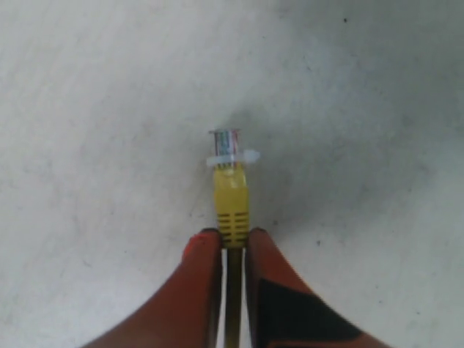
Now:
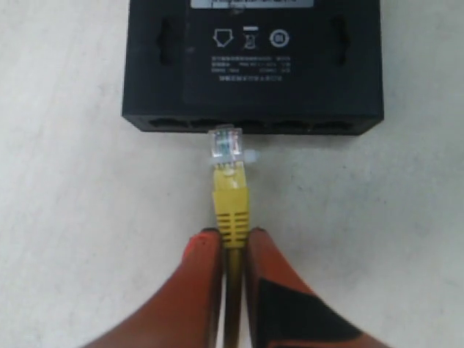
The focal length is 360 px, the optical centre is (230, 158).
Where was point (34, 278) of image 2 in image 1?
[49, 115]
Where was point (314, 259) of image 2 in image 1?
[304, 137]
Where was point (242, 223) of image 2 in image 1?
moved
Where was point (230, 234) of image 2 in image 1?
moved
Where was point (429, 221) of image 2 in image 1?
[409, 119]
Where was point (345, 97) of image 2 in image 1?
out of view
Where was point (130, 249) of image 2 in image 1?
[142, 103]
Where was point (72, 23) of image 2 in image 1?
out of view
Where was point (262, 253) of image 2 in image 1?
on the gripper
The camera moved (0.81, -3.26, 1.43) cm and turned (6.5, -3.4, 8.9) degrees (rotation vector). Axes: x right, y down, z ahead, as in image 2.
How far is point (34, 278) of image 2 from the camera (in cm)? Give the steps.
Same point in image 1: (49, 115)
Lens distortion: small
Without the rotation = (49, 115) rotated by (-6.5, 3.4, -8.9) degrees = (74, 182)
Shift in y = 182 − 278 = -96 px
Pixels from centre = 182 − 158 = 24 px
Depth = (focal length × move down − pixels from centre × move ahead) / shift = (360 × (-3.26) − 24 × 1.43) / (-96) = (-1173.6 − 34.32) / (-96) = -1207.92 / (-96) = 12.6 cm
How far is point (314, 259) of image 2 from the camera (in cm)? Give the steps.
Same point in image 1: (304, 137)
Lens distortion: small
Without the rotation = (304, 137) rotated by (-6.5, 3.4, -8.9) degrees = (325, 165)
Shift in y = 165 − 259 = -94 px
Pixels from centre = 165 − 158 = 7 px
Depth = (focal length × move down − pixels from centre × move ahead) / shift = (360 × (-3.26) − 7 × 1.43) / (-94) = (-1173.6 − 10.01) / (-94) = -1183.61 / (-94) = 12.6 cm
